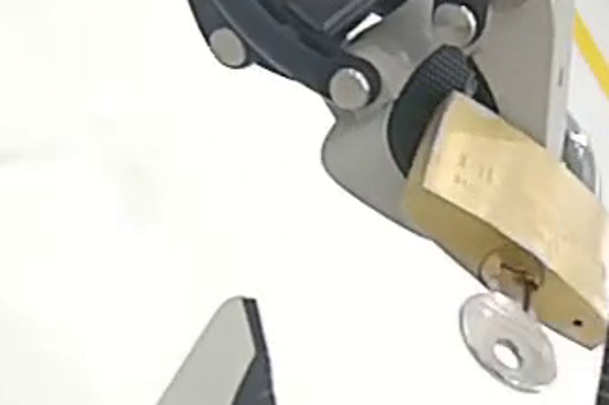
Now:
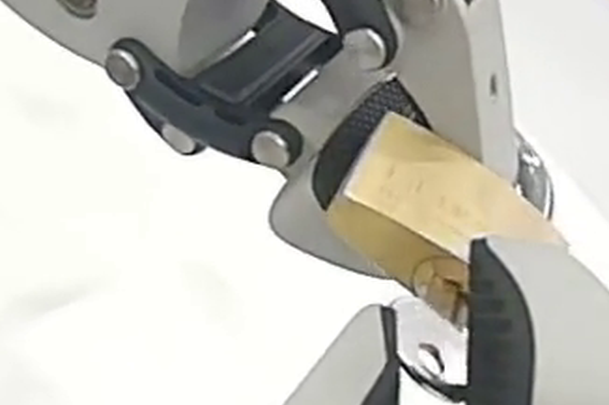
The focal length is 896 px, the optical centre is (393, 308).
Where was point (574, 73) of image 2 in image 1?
hidden
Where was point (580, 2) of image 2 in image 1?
out of view
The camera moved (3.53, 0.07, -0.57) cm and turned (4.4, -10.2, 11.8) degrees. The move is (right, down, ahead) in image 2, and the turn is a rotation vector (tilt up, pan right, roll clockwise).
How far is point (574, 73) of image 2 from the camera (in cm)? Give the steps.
Match in image 1: hidden, so can't triangulate
Depth ~ 202.6 cm
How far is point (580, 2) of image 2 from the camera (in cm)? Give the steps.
Match in image 1: out of view, so can't triangulate
Depth ~ 222.8 cm
